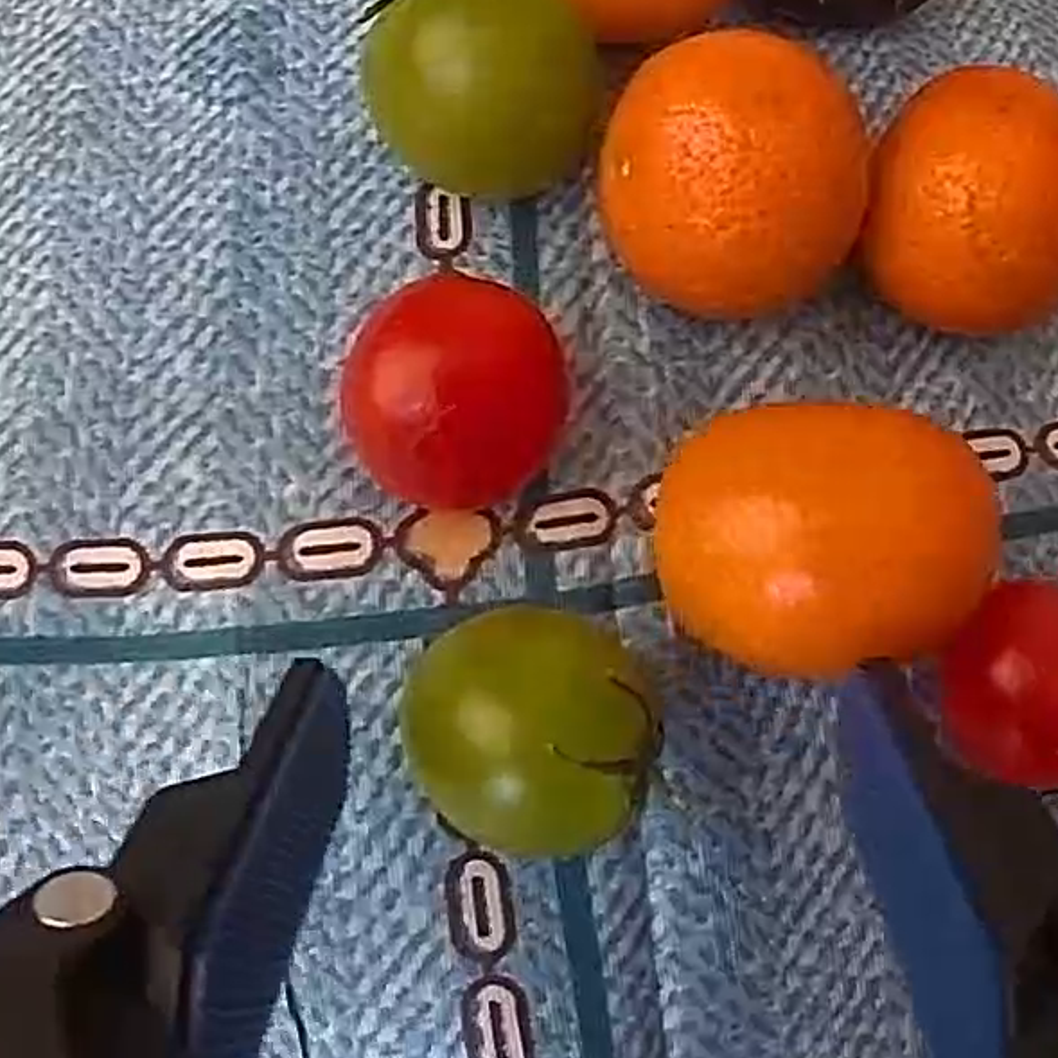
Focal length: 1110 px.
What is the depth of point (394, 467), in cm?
13.2
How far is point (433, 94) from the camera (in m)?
0.141
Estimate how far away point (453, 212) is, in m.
0.162
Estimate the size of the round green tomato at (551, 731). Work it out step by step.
Real span ≈ 2.9 cm
Edge pixels: (397, 731), (660, 731)
Span in the image = 660 - 397 = 263 px
